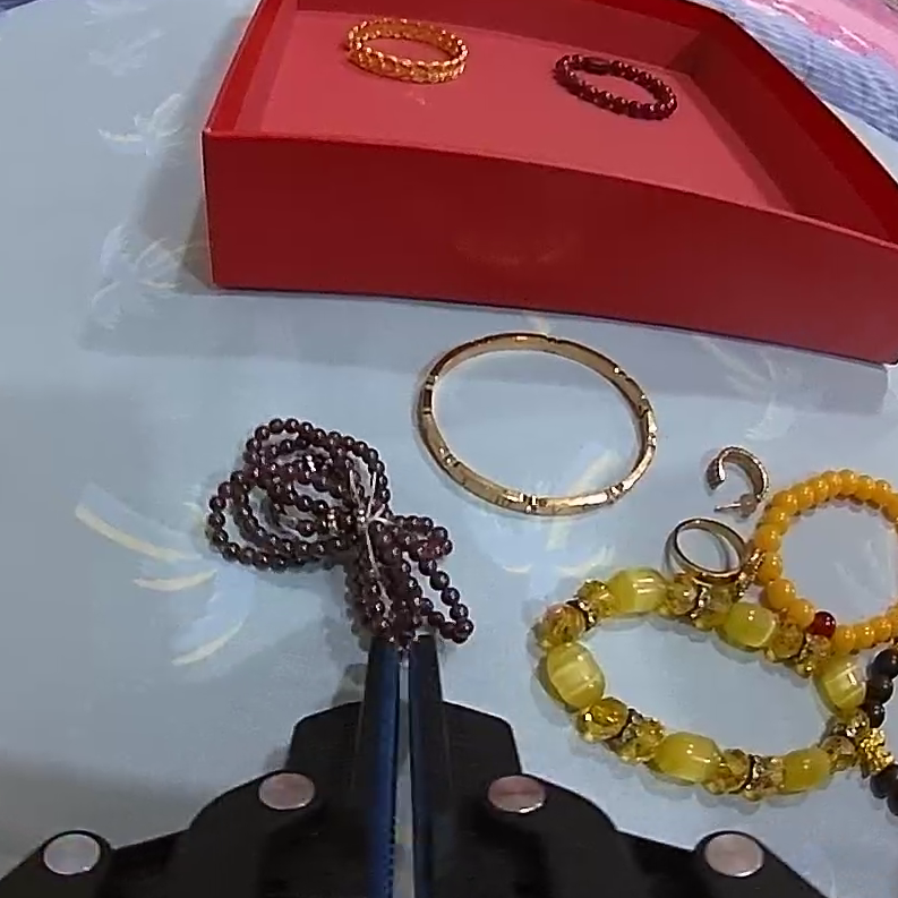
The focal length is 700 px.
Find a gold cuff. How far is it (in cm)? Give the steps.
Location: (581, 353)
Endpoints: (417, 396), (654, 452)
Size in the image = √((654 - 417)² + (452 - 396)²) = 244 px
Actual size ≈ 6.3 cm
Distance = focal length × actual size / size in the image = 700 × 6.3 / 244 = 18.1 cm
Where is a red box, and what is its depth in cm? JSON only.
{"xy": [738, 216], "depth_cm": 16.0}
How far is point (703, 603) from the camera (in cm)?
14.4
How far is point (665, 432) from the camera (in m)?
0.177
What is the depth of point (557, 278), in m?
0.181
